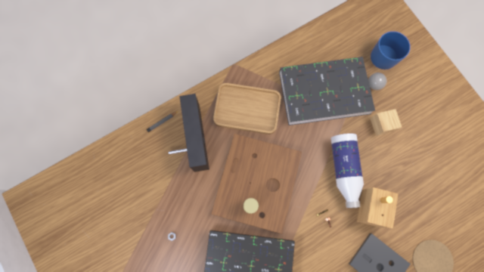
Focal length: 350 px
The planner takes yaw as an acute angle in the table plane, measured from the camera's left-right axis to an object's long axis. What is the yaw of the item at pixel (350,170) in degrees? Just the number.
86
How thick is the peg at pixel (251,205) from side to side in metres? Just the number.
0.03
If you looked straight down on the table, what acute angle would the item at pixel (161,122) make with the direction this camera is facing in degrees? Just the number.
54
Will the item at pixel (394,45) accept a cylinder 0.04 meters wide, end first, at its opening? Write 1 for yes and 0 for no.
1
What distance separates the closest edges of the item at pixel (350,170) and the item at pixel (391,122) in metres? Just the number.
0.06
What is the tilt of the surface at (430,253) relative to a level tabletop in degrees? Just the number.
0
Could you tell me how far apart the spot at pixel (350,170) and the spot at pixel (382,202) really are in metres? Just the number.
0.09
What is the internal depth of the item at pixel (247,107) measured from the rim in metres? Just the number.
0.01
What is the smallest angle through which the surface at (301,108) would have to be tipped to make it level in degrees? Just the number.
0
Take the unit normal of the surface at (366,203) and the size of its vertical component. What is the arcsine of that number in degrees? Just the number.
0
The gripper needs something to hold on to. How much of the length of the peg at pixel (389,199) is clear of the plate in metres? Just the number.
0.03
